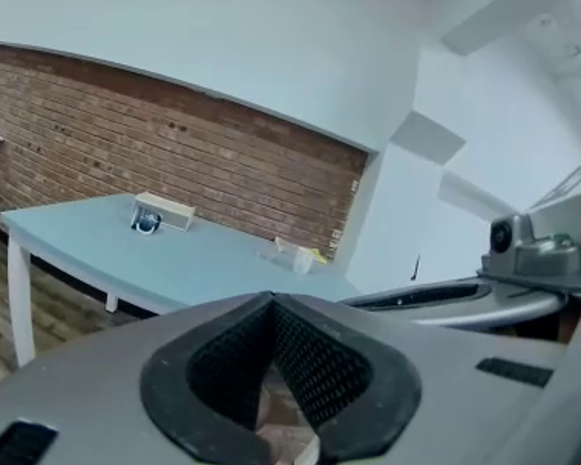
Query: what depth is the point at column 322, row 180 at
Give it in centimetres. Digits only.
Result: 127.4
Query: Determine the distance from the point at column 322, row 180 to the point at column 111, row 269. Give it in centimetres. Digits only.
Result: 108.6
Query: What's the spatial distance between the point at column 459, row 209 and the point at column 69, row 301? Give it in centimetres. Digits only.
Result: 253.9
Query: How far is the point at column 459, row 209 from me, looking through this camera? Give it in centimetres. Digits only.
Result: 144.1
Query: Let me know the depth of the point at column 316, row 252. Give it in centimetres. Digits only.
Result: 131.8
